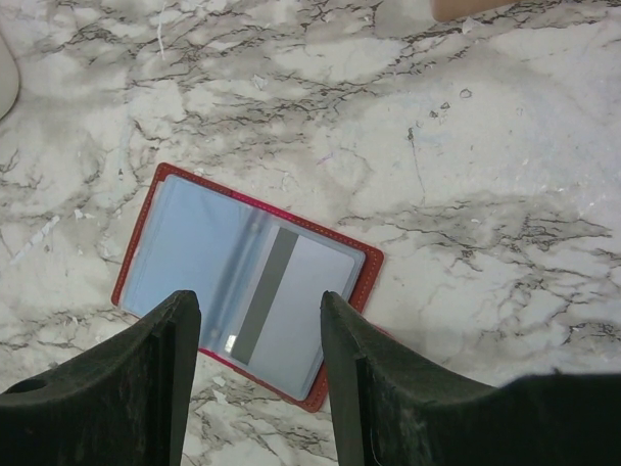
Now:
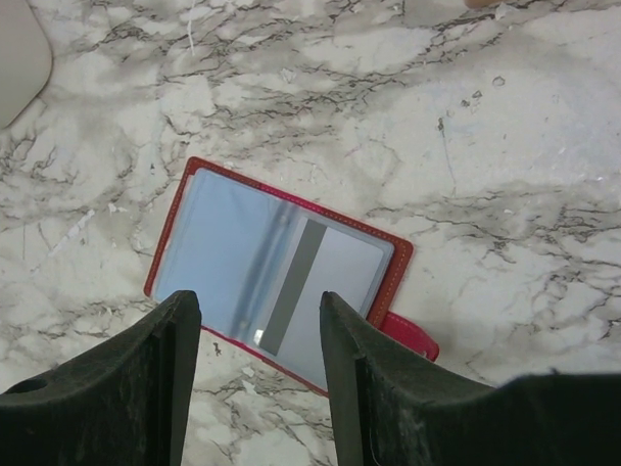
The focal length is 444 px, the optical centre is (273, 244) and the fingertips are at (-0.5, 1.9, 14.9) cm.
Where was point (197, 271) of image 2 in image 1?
[167, 279]
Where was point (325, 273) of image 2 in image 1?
[297, 280]
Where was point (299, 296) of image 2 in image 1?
[271, 304]
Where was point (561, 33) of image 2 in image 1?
[524, 48]
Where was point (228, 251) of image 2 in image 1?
[198, 259]
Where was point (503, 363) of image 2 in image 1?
[470, 369]
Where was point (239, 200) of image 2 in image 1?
[210, 207]
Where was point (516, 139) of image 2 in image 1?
[482, 150]
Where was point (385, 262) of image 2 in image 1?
[356, 270]
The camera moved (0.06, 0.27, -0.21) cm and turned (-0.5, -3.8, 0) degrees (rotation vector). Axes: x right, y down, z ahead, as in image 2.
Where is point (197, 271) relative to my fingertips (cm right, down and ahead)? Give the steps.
In image 1: (167, 279)
Lens distortion: small
Corrected for the turn = (167, 279) rotated by (0.5, 3.8, 0) degrees = (198, 275)
Disparity in y = 275 - 271 = 4 px, too small to triangulate
Depth ≈ 28.5 cm
Right of the camera = (x - centre x) × depth / focal length = (197 - 273) × 28.5 / 444 = -4.9 cm
Down from the camera = (y - centre y) × depth / focal length = (271 - 244) × 28.5 / 444 = 1.7 cm
Offset = (right, down, depth) - fingertips = (-4.9, 1.7, 28.5) - (-0.5, 1.9, 14.9) = (-4.4, -0.2, 13.6) cm
Between the fingers? no
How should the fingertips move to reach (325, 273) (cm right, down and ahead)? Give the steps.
In image 1: (297, 280)
Lens distortion: small
Corrected for the turn = (297, 280) rotated by (0.5, 3.8, 0) degrees = (327, 276)
Disparity in y = 276 - 273 = 3 px, too small to triangulate
Depth ≈ 25.9 cm
Right of the camera = (x - centre x) × depth / focal length = (325 - 273) × 25.9 / 444 = 3.0 cm
Down from the camera = (y - centre y) × depth / focal length = (273 - 244) × 25.9 / 444 = 1.7 cm
Offset = (right, down, depth) - fingertips = (3.0, 1.7, 25.9) - (-0.5, 1.9, 14.9) = (3.5, -0.2, 11.0) cm
Between the fingers? no
